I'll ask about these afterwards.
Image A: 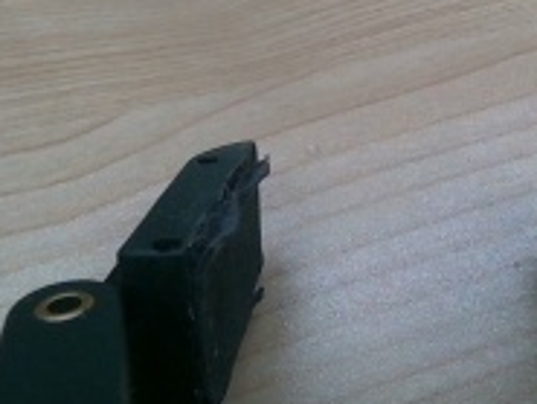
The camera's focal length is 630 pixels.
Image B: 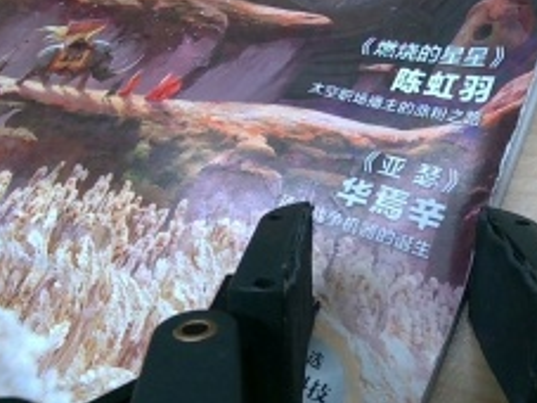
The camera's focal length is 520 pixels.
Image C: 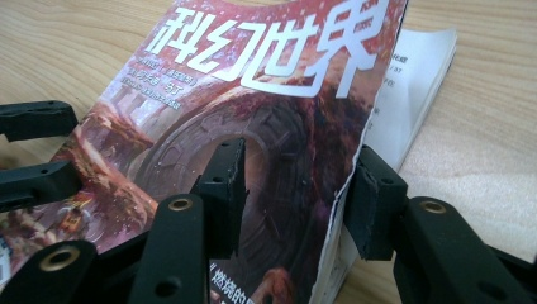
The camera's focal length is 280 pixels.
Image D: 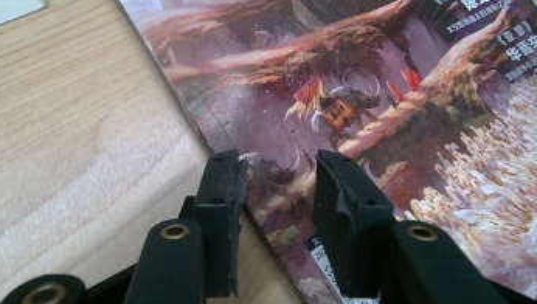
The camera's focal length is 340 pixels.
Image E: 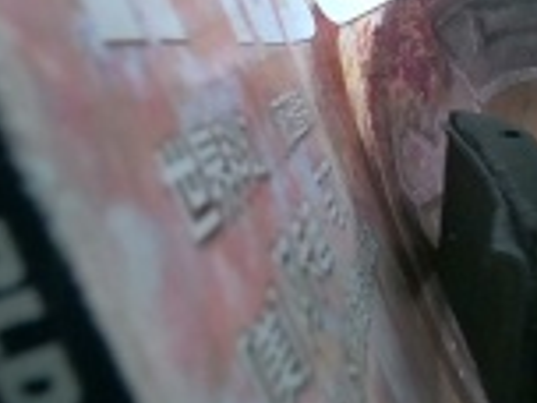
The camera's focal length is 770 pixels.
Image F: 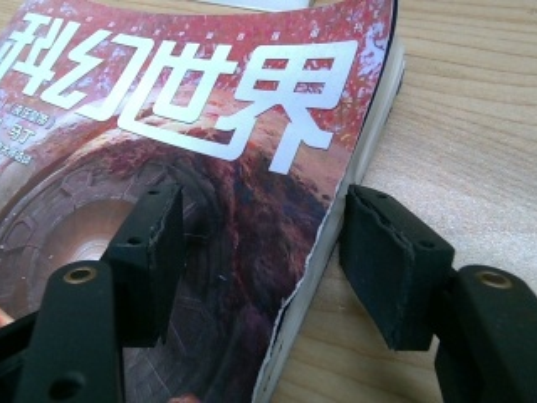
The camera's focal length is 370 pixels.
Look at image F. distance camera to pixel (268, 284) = 97 mm
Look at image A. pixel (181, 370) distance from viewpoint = 73 mm
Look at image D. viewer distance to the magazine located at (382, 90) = 138 mm
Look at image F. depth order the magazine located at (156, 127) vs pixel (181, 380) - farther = The magazine located at (156, 127)
